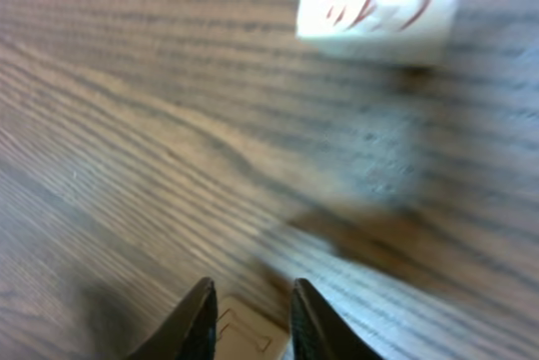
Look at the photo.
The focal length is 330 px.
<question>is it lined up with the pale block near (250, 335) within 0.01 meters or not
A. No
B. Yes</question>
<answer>A.</answer>
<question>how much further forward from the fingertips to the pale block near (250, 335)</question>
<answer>1.8 centimeters</answer>
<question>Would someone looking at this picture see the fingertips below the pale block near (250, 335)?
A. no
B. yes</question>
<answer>A.</answer>
